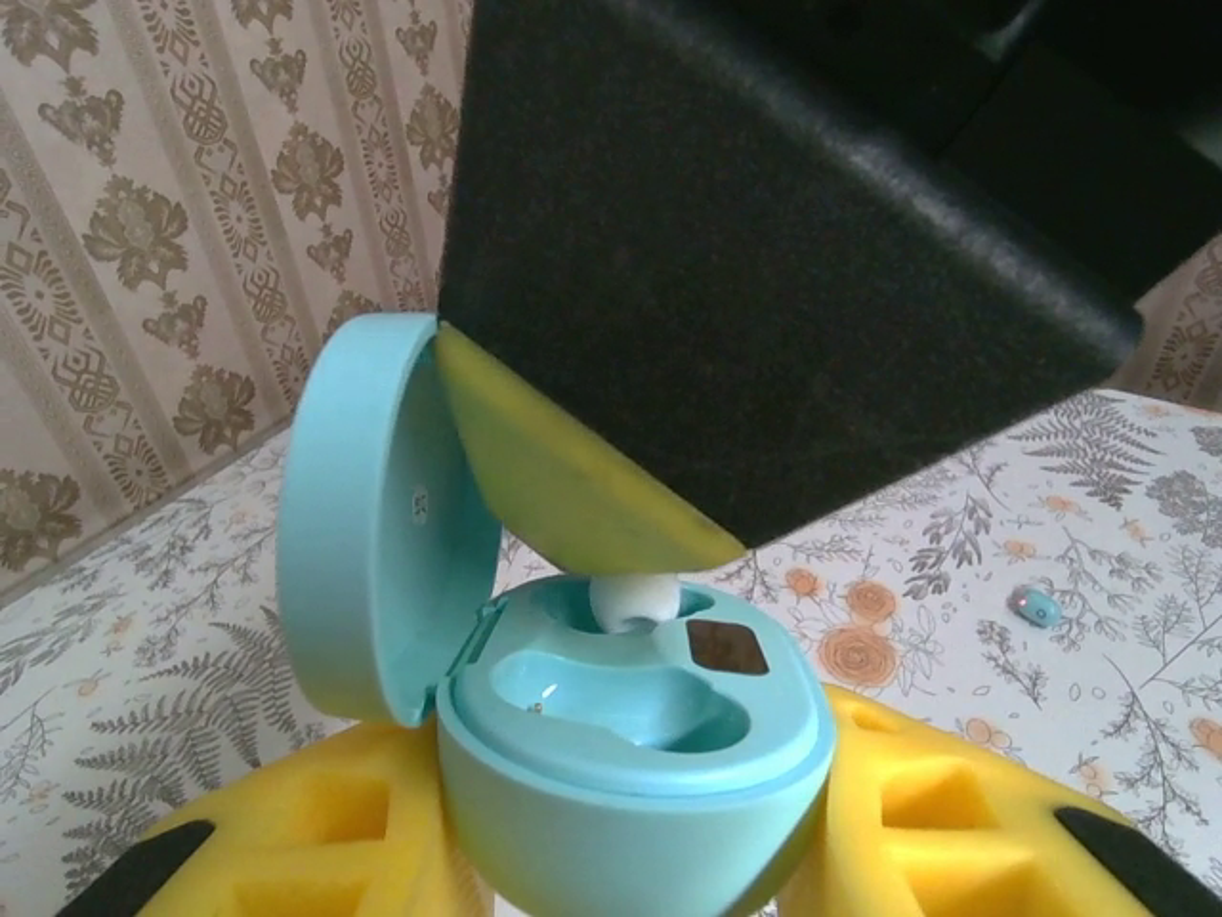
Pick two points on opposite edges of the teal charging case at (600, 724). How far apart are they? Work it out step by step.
Physical size ≈ 5.4 cm
Opposite edges: (290, 450), (780, 884)
Size in pixels = √((780 - 290)² + (884 - 450)²) = 655 px
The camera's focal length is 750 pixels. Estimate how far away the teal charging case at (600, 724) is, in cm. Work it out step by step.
Distance = focal length · physical size / size in pixels = 750 · 5.4 / 655 = 6.2 cm
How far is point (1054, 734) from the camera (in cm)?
35.0
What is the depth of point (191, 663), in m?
0.402
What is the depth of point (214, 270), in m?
0.536
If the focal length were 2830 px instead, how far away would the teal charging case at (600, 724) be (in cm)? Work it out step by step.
Distance = focal length · physical size / size in pixels = 2830 · 5.4 / 655 = 23.3 cm
